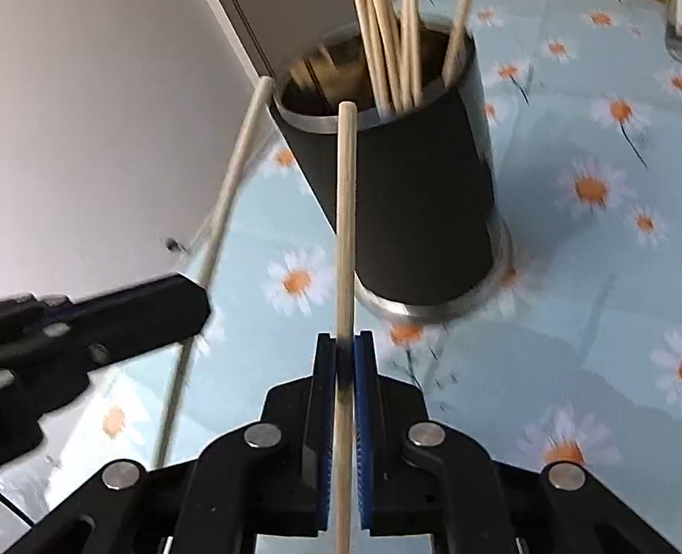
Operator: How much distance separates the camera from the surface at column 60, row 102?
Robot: About 42.5 in.
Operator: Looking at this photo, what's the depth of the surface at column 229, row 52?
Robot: About 62.8 in.
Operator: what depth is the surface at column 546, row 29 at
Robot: About 17.4 in.
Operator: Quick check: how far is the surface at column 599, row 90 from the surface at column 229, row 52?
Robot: About 62.4 in.
